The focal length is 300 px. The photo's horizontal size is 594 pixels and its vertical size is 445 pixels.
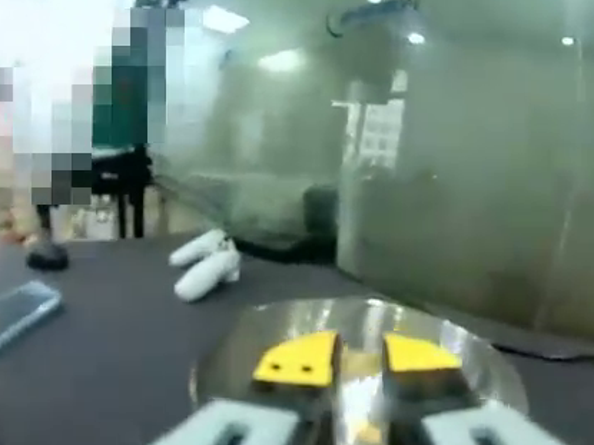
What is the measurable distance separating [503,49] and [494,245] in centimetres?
31.4

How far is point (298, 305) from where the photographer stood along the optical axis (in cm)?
24.1

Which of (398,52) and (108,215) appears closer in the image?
(398,52)

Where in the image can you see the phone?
[13,314]

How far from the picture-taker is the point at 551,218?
0.311m

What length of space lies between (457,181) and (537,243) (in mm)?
164

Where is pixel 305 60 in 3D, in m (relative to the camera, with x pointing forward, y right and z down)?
(0.648, 0.006, -0.383)

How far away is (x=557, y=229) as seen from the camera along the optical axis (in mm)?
306

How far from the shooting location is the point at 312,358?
0.091 metres

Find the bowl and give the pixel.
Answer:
[226,344]

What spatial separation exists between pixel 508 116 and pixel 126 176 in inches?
33.57

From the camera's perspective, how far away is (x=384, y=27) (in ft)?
1.570

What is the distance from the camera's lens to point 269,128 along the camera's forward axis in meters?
0.770

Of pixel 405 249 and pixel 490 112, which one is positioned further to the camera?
pixel 405 249

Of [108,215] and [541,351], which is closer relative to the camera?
[541,351]

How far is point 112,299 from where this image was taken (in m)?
0.356

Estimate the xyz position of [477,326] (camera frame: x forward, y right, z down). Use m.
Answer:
(0.354, 0.246, 0.156)

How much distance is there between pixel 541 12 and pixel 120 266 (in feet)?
2.632

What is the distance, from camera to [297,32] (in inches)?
26.05
